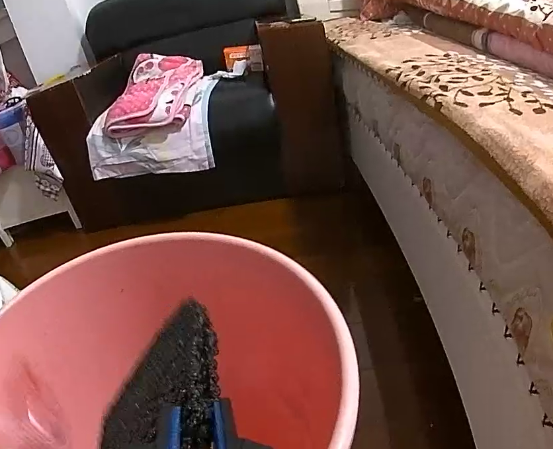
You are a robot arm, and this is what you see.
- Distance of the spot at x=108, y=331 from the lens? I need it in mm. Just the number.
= 262
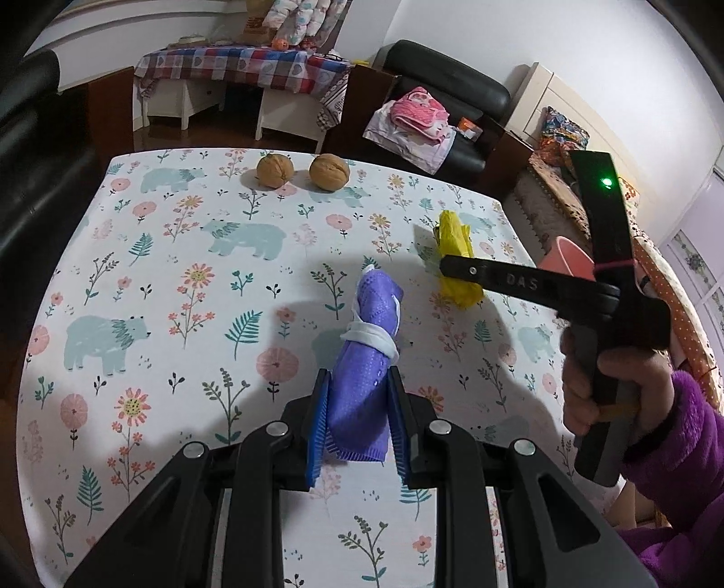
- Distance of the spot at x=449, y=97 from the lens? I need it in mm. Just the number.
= 1232
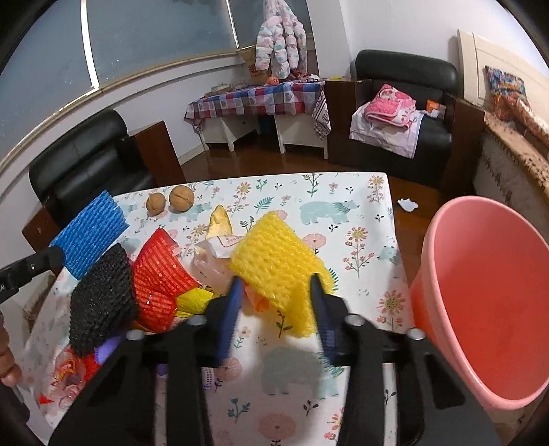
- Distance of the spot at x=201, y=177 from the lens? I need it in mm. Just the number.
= 1540
